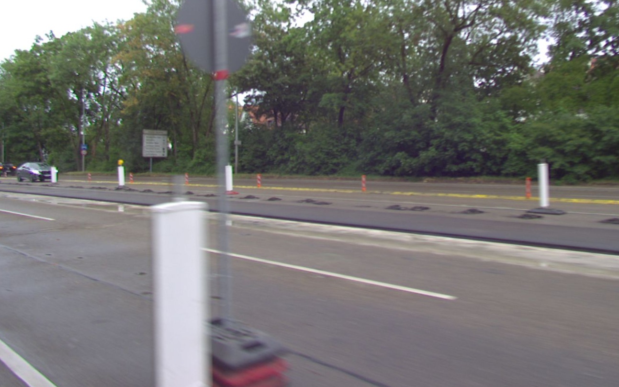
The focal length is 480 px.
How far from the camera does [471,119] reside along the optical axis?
2504cm

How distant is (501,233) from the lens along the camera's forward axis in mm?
9074

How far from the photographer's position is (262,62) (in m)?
32.4

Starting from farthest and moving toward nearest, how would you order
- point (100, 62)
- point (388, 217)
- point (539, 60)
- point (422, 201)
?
point (100, 62)
point (539, 60)
point (422, 201)
point (388, 217)

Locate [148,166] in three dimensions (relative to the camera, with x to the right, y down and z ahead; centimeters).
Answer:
(-1627, -270, 4986)

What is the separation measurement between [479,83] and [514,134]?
1247 centimetres

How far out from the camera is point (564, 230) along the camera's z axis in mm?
9095

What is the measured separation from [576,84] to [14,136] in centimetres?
7239

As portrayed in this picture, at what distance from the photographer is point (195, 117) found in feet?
152

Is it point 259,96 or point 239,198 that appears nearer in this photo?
point 239,198

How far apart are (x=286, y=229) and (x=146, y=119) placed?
4280cm

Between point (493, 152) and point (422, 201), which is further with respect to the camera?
point (493, 152)

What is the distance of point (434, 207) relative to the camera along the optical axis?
46.3 ft

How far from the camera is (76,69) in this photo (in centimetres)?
4855

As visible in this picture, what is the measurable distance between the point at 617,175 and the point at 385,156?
43.2 ft

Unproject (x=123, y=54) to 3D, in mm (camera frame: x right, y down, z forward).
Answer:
(-17613, -12856, 46006)

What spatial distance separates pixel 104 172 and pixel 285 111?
29.5 metres

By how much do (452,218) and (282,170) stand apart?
25637mm

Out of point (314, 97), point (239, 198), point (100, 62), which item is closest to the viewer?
point (239, 198)

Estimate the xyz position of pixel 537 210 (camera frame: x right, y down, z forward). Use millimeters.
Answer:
(5908, 426, 12020)

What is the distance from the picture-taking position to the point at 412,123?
26.3 m

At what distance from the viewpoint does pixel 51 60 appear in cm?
5059

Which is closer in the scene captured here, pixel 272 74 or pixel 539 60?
pixel 539 60
